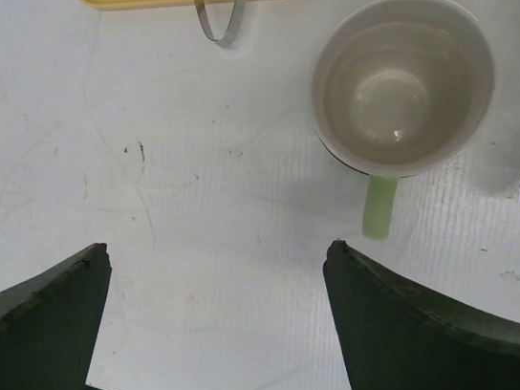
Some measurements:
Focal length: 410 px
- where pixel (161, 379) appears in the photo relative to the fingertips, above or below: below
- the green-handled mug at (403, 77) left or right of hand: right
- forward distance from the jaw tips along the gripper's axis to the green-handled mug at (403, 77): 16.2 cm
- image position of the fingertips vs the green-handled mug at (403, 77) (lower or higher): lower
